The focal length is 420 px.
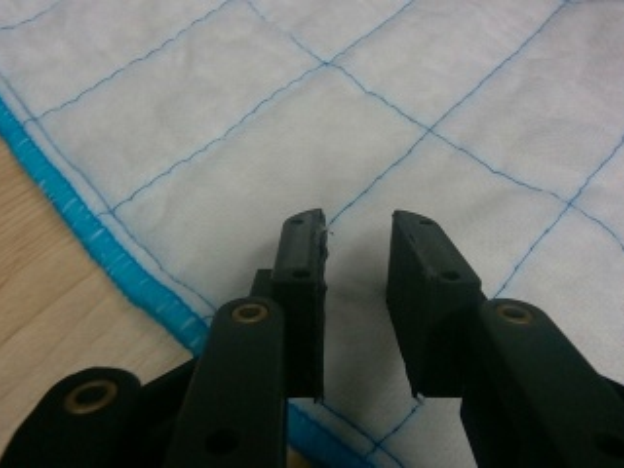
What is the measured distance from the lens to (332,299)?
10.5 centimetres

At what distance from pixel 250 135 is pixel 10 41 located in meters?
0.097

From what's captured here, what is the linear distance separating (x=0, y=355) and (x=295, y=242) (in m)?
0.079

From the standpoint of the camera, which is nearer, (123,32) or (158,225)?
(158,225)

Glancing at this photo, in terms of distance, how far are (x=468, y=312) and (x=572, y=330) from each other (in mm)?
56

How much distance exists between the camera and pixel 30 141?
0.430ft

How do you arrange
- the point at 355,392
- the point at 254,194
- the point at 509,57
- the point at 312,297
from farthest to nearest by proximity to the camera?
the point at 509,57 → the point at 254,194 → the point at 355,392 → the point at 312,297

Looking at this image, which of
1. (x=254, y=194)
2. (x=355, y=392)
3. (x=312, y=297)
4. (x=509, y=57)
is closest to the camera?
(x=312, y=297)

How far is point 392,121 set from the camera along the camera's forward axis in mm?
138

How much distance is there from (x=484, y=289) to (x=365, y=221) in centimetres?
3.7

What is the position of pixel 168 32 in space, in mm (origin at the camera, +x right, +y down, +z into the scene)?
(-53, -74, 155)

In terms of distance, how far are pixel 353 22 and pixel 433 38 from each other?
3.1cm

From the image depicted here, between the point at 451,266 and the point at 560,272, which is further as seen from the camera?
the point at 560,272

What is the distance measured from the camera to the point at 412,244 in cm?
8.4

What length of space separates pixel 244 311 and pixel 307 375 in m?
0.017

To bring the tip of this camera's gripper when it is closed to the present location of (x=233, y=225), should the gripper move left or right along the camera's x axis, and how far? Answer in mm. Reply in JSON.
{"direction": "left", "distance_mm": 34}

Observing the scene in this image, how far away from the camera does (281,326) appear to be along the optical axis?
68 millimetres

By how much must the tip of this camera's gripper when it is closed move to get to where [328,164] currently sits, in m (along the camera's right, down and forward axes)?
(-0.007, -0.028, 0.017)

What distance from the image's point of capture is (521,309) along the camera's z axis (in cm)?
7.1

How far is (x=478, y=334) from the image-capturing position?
69 mm

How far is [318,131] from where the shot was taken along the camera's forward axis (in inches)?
5.32

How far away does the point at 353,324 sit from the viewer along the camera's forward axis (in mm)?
96

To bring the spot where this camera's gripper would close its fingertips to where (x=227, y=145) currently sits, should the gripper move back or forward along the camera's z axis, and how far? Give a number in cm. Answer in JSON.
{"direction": "forward", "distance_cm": 2.0}

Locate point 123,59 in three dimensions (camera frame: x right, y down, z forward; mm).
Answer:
(-66, -61, 148)

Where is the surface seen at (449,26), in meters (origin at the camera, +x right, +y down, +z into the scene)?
(0.052, -0.079, 0.159)

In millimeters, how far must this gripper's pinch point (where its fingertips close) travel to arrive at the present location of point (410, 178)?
34
